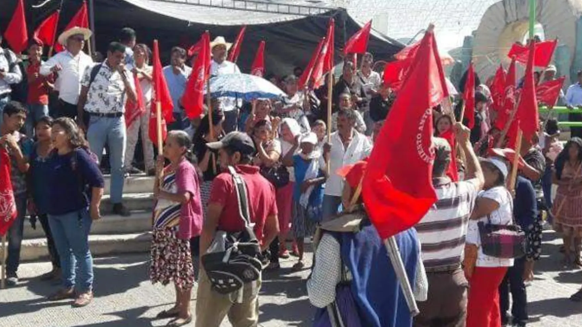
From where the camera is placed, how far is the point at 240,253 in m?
4.66

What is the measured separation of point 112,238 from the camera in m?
8.58

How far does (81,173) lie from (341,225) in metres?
3.82

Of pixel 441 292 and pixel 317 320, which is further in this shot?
pixel 441 292

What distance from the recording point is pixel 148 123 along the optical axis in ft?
32.7

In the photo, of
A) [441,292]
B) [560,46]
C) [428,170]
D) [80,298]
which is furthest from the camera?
[560,46]

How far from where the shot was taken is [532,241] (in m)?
6.54

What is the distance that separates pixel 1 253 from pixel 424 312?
525 centimetres

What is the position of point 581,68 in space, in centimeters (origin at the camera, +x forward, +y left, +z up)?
(2435, -956, 313)

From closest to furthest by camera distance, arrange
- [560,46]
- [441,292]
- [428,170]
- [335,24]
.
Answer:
[428,170] < [441,292] < [335,24] < [560,46]

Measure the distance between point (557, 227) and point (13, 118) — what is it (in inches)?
259

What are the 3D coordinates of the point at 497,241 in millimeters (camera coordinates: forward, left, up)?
(5390, -1504, -571)

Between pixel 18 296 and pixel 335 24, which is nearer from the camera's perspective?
pixel 18 296

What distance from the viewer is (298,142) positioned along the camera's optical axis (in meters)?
8.39

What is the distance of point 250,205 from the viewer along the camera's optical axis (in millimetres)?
4856

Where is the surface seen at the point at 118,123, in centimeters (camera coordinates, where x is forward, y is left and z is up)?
(877, 206, 48)

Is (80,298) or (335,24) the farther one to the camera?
(335,24)

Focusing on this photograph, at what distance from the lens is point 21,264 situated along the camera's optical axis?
26.3 feet

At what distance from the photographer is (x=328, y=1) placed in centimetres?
1616

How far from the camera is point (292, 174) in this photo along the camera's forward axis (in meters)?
8.50

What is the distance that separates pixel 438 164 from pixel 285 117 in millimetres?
6053

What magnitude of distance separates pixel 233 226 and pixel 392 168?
167cm

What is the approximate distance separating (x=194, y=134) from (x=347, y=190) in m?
5.25
